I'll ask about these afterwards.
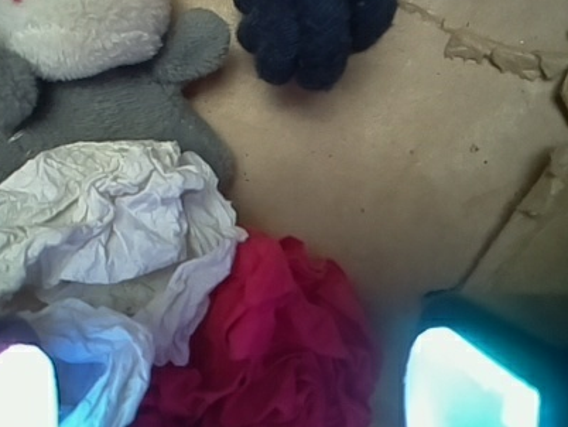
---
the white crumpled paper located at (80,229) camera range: 6.8 centimetres
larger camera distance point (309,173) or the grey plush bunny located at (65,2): point (309,173)
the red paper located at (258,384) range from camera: 8.5 centimetres
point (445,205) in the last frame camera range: 11.2 centimetres
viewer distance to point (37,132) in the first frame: 7.4 centimetres
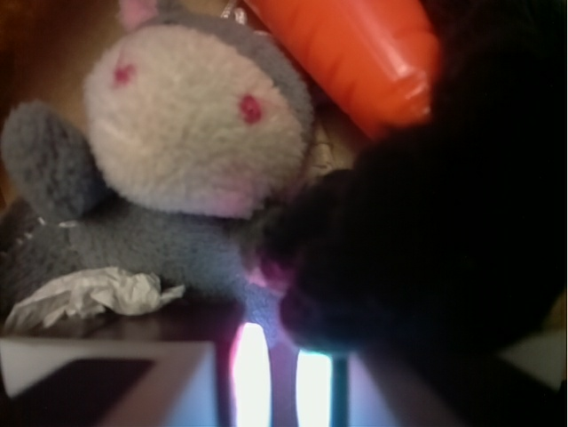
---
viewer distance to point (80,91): 7.2 centimetres
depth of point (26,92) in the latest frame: 8.0 centimetres
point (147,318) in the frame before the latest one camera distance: 7.2 centimetres
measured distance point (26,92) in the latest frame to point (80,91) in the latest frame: 2.6 centimetres
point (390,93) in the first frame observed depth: 10.8 centimetres
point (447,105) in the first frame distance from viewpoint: 10.8 centimetres
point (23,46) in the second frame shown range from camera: 8.1 centimetres
